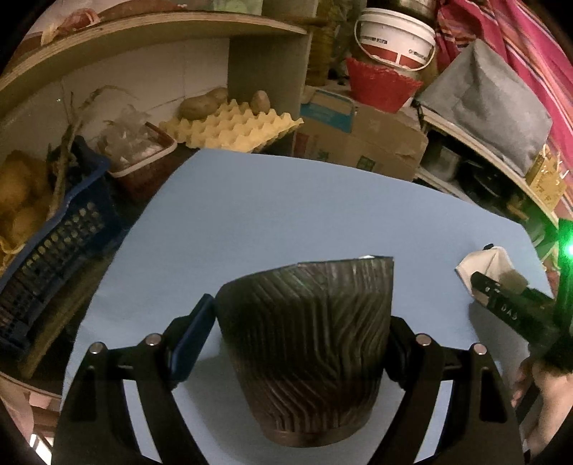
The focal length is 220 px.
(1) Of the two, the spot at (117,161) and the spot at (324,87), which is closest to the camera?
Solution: It's the spot at (117,161).
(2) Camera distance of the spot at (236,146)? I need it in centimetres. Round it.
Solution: Approximately 41 centimetres.
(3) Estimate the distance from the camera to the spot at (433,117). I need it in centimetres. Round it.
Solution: Maybe 48 centimetres.
